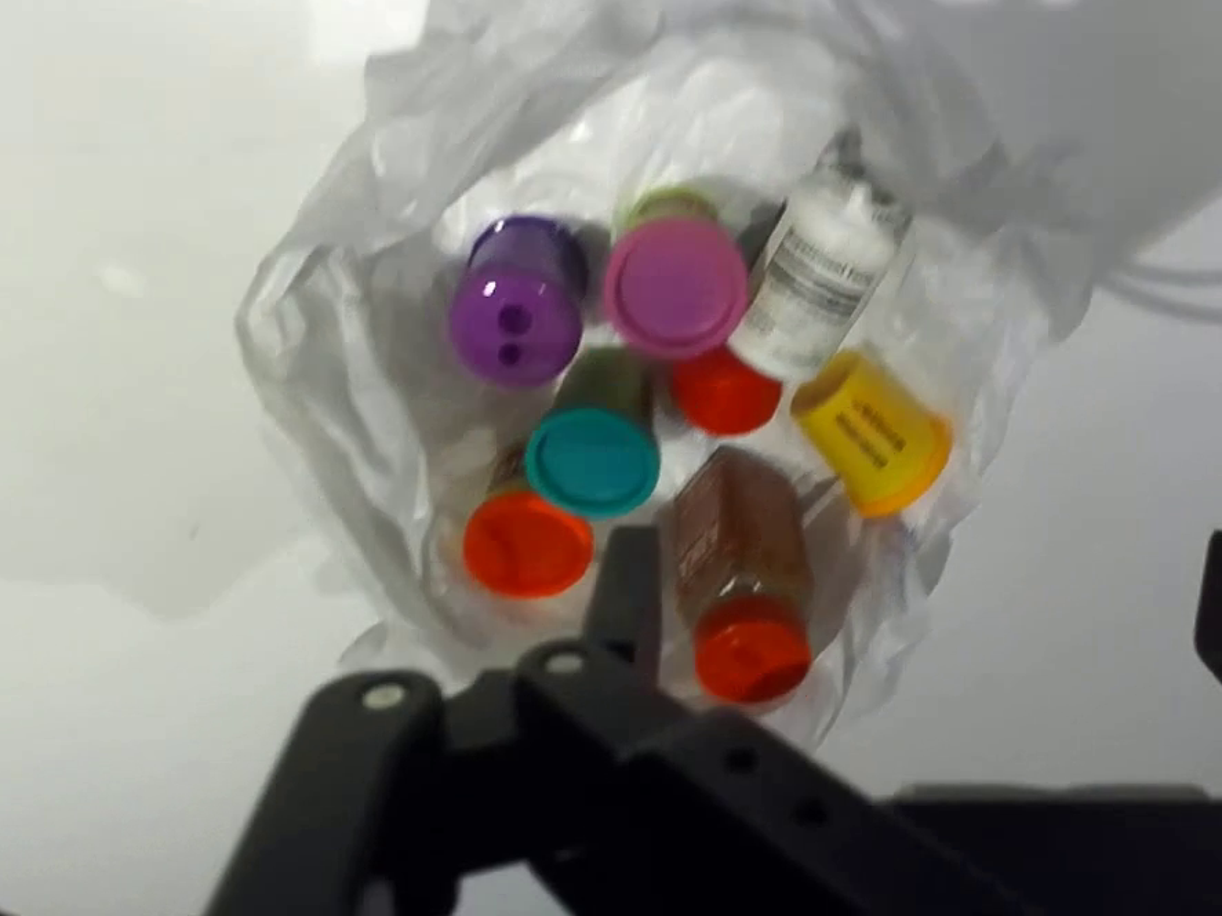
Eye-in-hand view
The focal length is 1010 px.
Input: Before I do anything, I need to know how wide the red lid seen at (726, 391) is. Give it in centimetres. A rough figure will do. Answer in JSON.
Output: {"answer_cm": 4}
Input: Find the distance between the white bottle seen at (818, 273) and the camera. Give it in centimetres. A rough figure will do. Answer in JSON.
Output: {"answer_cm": 36}
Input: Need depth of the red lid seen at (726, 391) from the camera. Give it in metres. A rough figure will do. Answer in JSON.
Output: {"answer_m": 0.39}
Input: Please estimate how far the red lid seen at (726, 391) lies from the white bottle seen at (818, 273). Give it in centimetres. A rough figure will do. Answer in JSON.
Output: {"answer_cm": 6}
